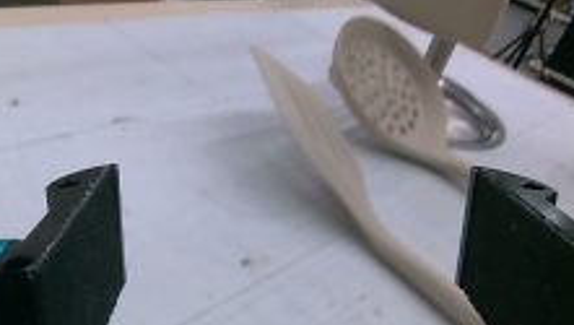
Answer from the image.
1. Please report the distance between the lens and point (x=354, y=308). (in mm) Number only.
240
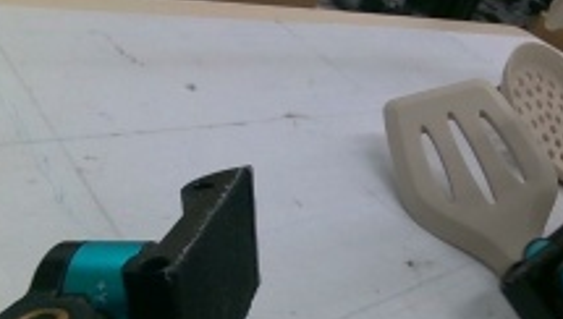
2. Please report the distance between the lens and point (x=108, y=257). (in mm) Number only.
84
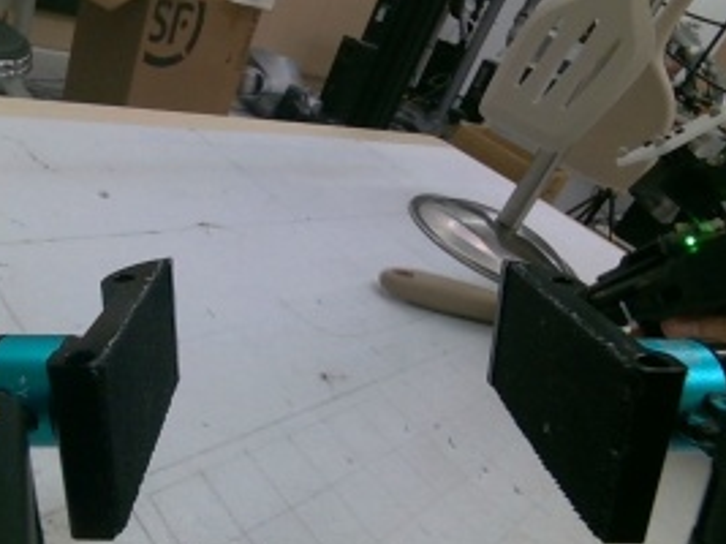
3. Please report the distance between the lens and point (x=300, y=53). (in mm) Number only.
3181
